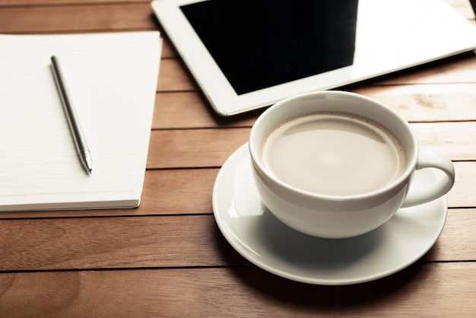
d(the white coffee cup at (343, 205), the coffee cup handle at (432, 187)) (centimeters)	7.4
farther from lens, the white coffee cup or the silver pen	silver pen
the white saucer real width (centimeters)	13.7
